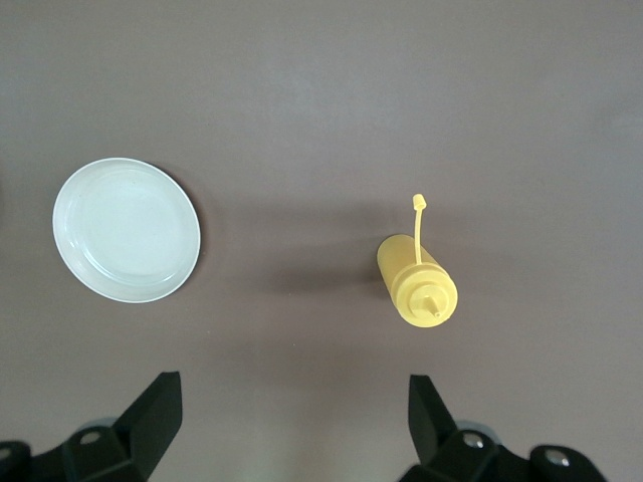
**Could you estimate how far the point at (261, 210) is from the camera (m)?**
0.531 m.

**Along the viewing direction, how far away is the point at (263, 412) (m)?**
0.605 m.

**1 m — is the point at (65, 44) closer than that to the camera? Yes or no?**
Yes.

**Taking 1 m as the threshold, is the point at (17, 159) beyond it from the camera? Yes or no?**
No.

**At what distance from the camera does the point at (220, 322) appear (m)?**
0.570 m.

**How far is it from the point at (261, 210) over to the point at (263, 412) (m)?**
0.318 m.

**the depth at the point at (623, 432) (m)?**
0.604 m.

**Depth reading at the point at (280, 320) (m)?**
0.568 m.

